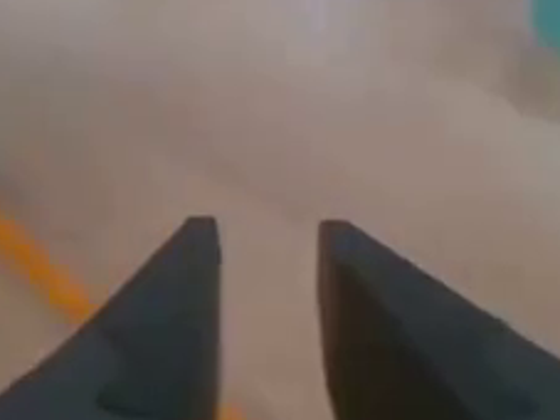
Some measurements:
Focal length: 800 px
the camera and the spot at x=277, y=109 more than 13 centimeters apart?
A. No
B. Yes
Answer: B
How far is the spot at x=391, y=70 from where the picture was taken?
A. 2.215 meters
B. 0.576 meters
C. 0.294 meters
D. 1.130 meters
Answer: C
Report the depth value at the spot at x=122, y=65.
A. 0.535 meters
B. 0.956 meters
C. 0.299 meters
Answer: C
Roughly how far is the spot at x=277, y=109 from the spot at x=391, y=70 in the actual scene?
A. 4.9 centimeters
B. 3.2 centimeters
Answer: A
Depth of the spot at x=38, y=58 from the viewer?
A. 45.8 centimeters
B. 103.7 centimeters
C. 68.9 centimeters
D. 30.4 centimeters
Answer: D
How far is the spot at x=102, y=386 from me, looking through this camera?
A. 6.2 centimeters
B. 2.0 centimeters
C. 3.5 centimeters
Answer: A
